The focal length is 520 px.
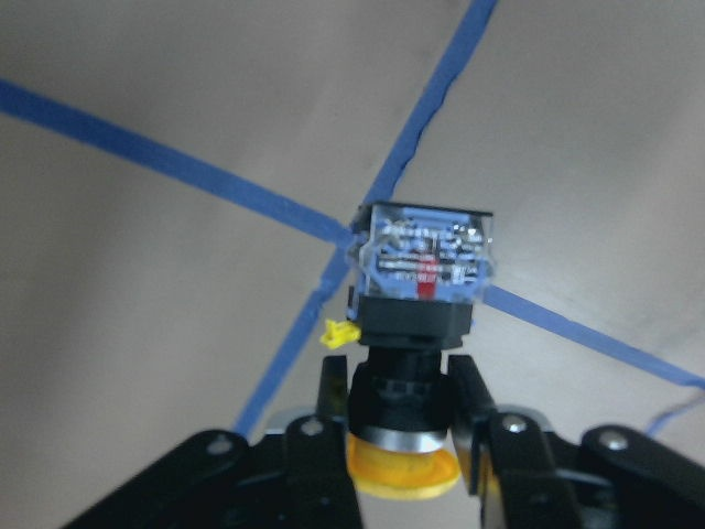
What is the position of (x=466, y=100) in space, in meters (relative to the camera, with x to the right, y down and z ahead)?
(0.042, -0.064, 0.204)

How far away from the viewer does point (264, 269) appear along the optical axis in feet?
0.700

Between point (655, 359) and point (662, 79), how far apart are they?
5.77 inches

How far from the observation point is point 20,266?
194mm

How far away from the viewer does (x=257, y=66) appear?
0.186 meters

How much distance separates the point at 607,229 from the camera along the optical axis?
0.237 meters

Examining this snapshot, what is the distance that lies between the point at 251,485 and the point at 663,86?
223 mm

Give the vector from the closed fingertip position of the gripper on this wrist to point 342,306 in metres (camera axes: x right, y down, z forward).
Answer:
(-0.020, -0.019, 0.067)

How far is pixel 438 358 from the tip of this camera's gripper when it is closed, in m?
0.020

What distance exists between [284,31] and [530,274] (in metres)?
0.148

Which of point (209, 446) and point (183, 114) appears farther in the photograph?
point (183, 114)

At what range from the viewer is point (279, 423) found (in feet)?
0.392

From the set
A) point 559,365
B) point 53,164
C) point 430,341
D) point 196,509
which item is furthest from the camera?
point 559,365

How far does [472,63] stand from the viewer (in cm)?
20.1

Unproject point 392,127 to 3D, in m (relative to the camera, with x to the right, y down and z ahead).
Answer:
(0.012, -0.054, 0.204)

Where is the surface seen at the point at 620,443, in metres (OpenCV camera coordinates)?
(0.052, 0.037, 0.104)

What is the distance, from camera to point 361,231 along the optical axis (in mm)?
151

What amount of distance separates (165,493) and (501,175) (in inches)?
6.85

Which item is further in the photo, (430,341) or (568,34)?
(568,34)

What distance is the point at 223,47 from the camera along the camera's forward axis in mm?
181

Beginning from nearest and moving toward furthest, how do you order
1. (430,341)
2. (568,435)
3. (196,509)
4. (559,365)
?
(196,509)
(430,341)
(559,365)
(568,435)

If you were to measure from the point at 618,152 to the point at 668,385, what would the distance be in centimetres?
14.4

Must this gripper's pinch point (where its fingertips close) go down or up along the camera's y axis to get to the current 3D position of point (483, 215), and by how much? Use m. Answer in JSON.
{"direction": "up", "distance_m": 0.052}

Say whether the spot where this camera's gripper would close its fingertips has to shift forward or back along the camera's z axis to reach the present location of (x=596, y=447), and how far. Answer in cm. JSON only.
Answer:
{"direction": "back", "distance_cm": 5.5}

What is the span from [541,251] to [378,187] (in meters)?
0.082

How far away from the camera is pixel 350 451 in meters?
0.148

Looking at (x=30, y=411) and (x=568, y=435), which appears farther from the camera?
(x=568, y=435)
